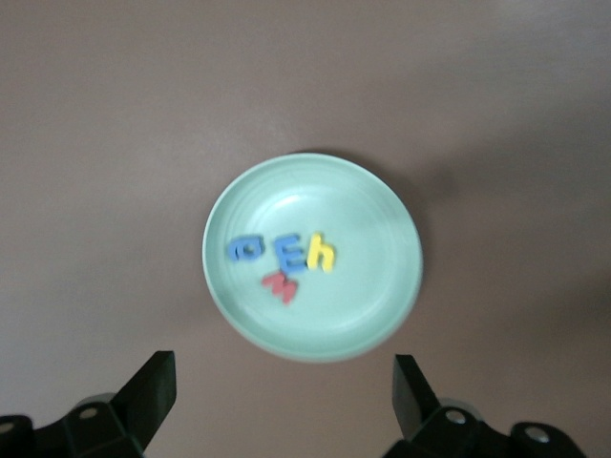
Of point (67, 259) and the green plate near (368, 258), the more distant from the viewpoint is point (67, 259).
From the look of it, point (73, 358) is 17.3 inches from the camera.
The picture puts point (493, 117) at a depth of 12.2 inches.
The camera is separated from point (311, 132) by 13.1 inches.
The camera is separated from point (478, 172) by 12.8 inches.
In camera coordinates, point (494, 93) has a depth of 12.0 inches.
